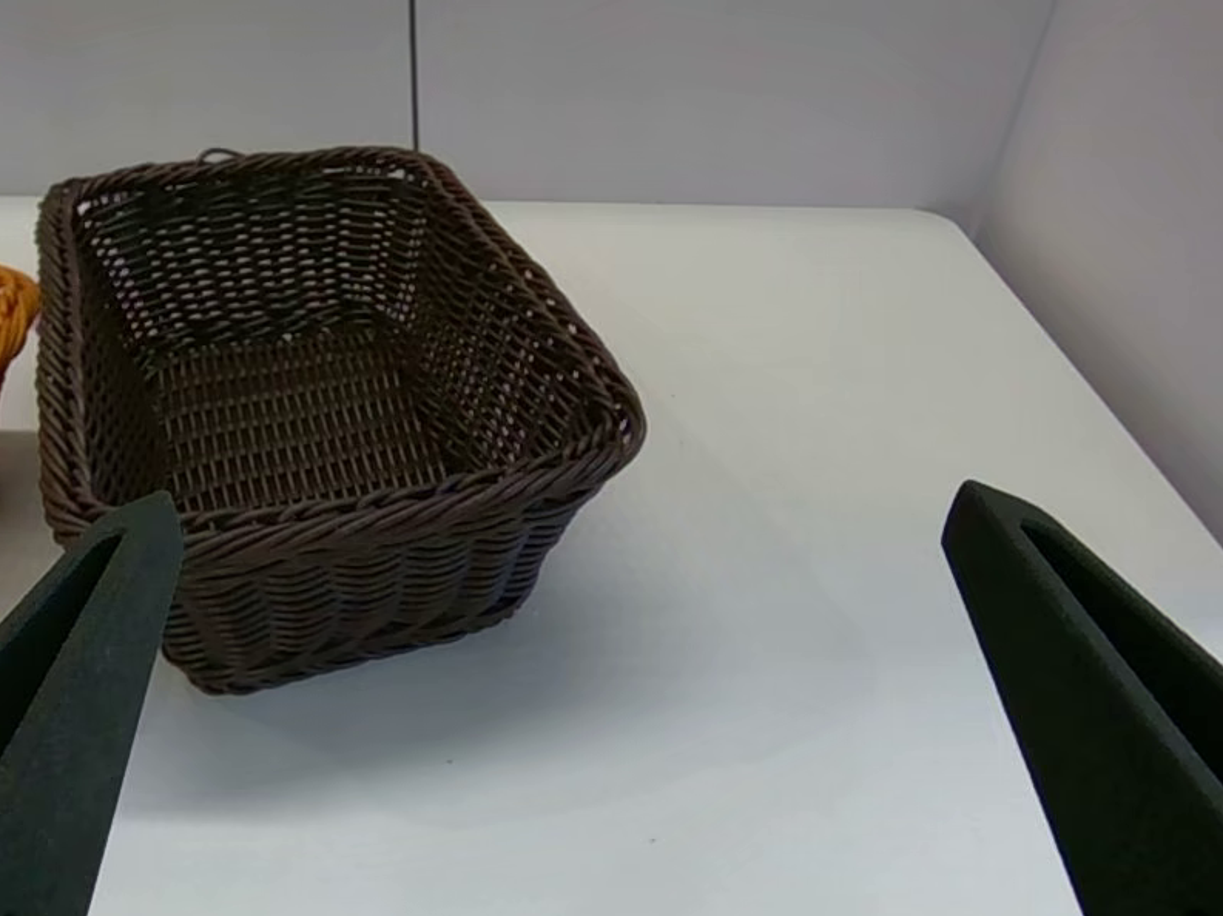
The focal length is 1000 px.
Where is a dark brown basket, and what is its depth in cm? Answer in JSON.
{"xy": [326, 367], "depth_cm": 53.0}
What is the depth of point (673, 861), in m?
0.307
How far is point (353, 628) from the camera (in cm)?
35.1
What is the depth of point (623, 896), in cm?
29.7
